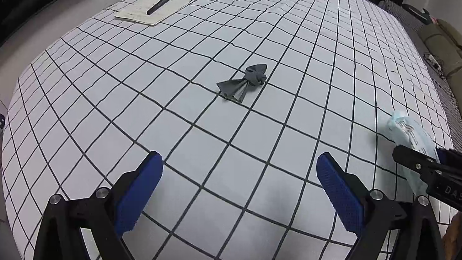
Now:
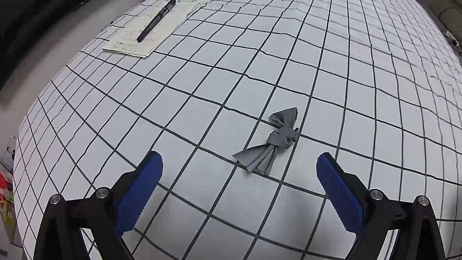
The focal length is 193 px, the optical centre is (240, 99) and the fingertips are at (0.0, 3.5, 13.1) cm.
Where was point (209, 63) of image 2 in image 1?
[205, 34]
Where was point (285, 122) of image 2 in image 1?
[256, 70]
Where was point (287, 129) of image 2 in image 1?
[258, 73]
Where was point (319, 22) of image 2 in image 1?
[296, 18]
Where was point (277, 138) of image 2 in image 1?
[250, 76]
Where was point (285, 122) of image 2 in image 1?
[257, 70]
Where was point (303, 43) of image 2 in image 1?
[279, 30]
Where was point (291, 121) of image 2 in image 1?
[261, 72]
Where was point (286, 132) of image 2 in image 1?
[257, 74]
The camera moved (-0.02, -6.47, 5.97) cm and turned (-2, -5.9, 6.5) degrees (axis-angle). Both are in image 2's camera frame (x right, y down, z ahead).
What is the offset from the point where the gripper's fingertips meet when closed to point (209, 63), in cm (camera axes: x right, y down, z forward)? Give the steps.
Same point in image 1: (205, 34)
Lens distortion: too large to triangulate
Depth by eye ~ 23.4 cm
Right of the camera = (x - centre x) * depth / focal length = (209 - 240) * 23.4 / 193 = -3.8 cm
Down from the camera = (y - centre y) * depth / focal length = (63 - 99) * 23.4 / 193 = -4.4 cm
From the fingertips = (right, down, depth) - fingertips = (-3.8, -4.4, 23.4) - (0.0, 3.5, 13.1) = (-3.8, -7.9, 10.3) cm
If I closed now, would that point be between the fingertips? no
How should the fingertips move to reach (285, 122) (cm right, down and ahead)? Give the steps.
Same point in image 1: (256, 70)
Lens distortion: small
Without the rotation = (256, 70) rotated by (2, 5.9, -6.5) degrees = (273, 60)
Disparity in y = 60 - 122 = -62 px
Pixels from centre = 60 - 99 = -39 px
Depth = (focal length * move down - pixels from centre * move ahead) / disparity = (193 * (-6.47) - (-39) * 5.97) / (-62) = (-1248.71 - (-232.83)) / (-62) = -1015.88 / (-62) = 16.4 cm
Right of the camera = (x - centre x) * depth / focal length = (285 - 240) * 16.4 / 193 = 3.8 cm
Down from the camera = (y - centre y) * depth / focal length = (122 - 99) * 16.4 / 193 = 2.0 cm
From the fingertips = (right, down, depth) - fingertips = (3.8, 2.0, 16.4) - (0.0, 3.5, 13.1) = (3.8, -1.5, 3.3) cm
If I closed now, would that point be between the fingertips? no
